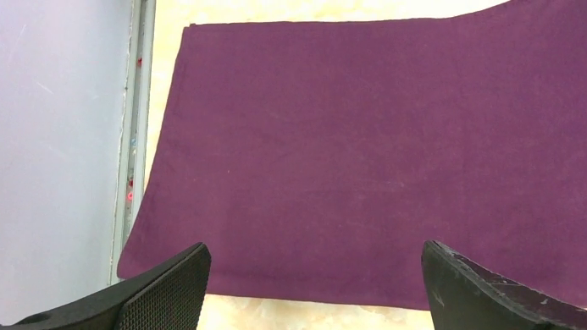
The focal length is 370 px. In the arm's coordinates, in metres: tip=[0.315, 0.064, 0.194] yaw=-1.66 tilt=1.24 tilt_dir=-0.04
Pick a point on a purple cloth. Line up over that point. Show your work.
Purple cloth: at (365, 139)
Spot straight below the gripper: (344, 299)
Offset right in the image ≈ 0.025 m
Offset up in the image ≈ 0.150 m
Image right, in the arm's axes = (cos(yaw), sin(yaw)) = (cos(-1.66), sin(-1.66)) = (-0.089, -0.996)
Image up, in the arm's axes = (-sin(yaw), cos(yaw)) = (0.996, -0.089)
Move = offset right × image right + offset up × image up = 0.025 × (-0.089, -0.996) + 0.150 × (0.996, -0.089) = (0.147, -0.038) m
New position = tip + move = (0.315, 0.064) + (0.147, -0.038) = (0.462, 0.026) m
Distance to move = √(0.147² + (-0.038)²) = 0.152 m
Lined up to begin with (within 0.02 m)? 0.152 ≥ 0.02, so no
